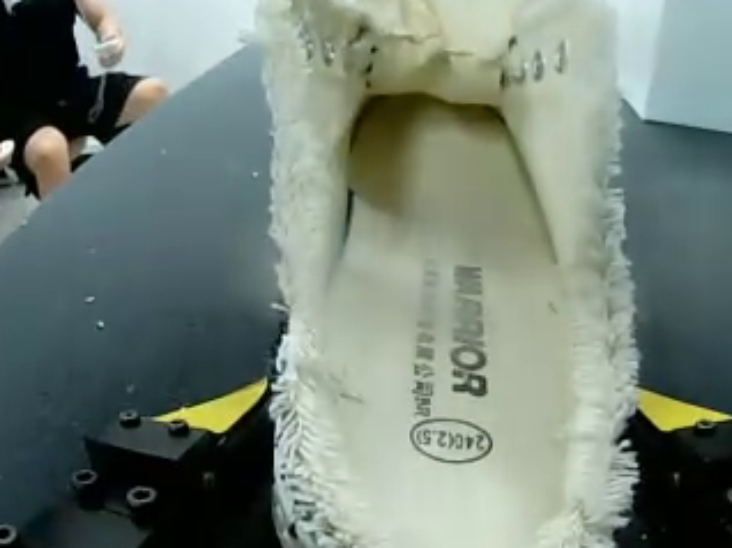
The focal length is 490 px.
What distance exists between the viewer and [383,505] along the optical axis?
0.086 metres

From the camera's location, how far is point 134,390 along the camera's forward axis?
5.51 inches

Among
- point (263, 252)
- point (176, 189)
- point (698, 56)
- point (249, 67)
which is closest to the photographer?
point (263, 252)

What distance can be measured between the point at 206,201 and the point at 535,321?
170 millimetres

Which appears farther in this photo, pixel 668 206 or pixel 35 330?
pixel 668 206

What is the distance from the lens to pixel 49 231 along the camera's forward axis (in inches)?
8.44

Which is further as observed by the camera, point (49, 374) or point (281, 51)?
point (49, 374)

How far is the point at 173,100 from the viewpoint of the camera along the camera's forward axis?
36.3 cm

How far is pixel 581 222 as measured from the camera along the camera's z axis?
0.096 m

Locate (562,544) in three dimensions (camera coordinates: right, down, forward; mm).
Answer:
(29, 44, 64)

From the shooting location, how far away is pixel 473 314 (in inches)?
5.01

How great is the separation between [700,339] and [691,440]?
0.321 feet

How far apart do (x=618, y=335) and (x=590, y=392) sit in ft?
0.044

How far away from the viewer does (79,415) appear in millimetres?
131

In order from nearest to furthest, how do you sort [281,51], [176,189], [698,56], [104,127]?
[281,51] → [176,189] → [698,56] → [104,127]

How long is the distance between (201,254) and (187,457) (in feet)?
0.439

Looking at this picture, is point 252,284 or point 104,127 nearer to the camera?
point 252,284

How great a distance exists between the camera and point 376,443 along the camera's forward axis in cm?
9.9

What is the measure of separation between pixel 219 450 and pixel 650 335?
14.0cm

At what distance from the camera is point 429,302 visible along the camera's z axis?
0.431ft

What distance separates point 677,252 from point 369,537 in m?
0.182

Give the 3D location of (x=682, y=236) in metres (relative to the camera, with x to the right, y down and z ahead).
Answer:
(0.145, -0.015, 0.190)

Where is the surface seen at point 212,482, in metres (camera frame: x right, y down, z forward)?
(-0.028, 0.037, 0.078)
